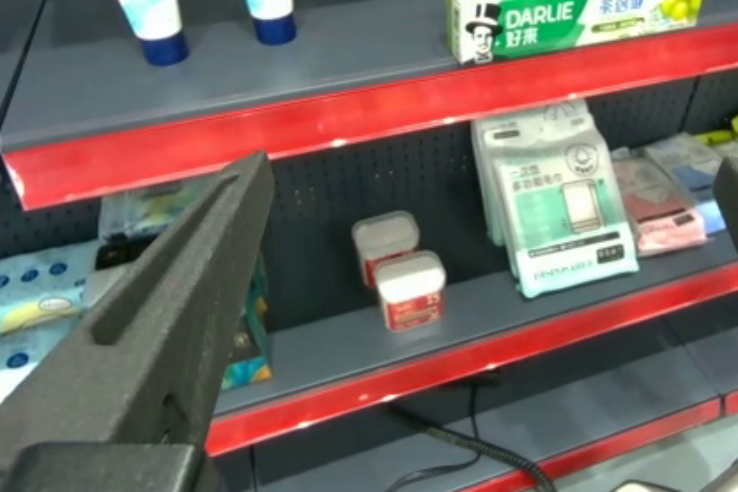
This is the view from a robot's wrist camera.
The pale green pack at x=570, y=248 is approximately 173mm in width.
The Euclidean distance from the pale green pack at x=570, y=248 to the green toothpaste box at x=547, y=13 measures 429mm.
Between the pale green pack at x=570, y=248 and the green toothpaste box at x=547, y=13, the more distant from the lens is the pale green pack.
